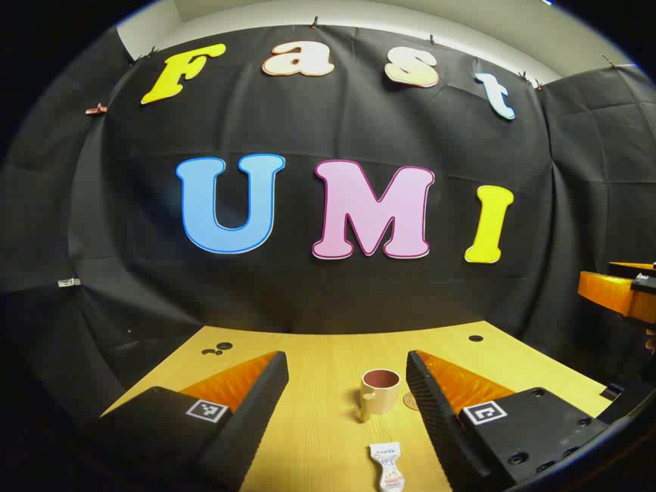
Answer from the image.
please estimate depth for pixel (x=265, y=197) 0.639 m
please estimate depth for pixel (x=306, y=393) 0.455 m
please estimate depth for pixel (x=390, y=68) 0.566 m
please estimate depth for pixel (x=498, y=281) 0.721 m
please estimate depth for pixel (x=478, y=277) 0.719 m
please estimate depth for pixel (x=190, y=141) 0.587 m
